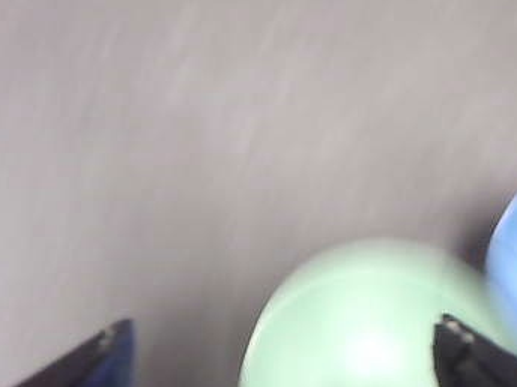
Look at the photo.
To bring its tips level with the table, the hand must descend twenty-nine centimetres.
